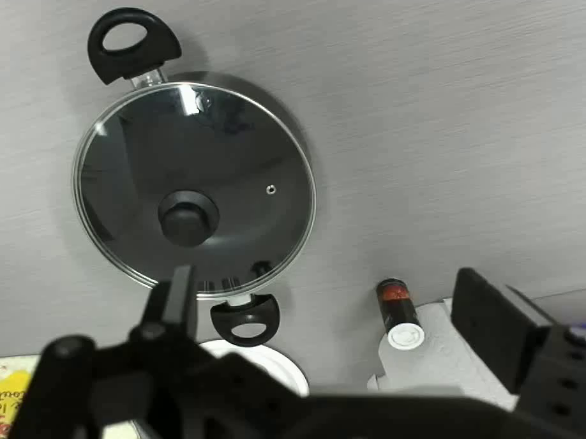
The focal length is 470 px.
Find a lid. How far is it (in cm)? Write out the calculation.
Position in the image: (193, 184)
Endpoints: (76, 162), (313, 214)
Size in the image = √((313 - 76)² + (214 - 162)²) = 243 px
Real size ≈ 24.4 cm
Distance from the camera = focal length × real size / size in the image = 470 × 24.4 / 243 = 47.2 cm
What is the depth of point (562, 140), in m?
0.514
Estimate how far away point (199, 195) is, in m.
0.436
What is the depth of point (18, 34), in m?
0.514
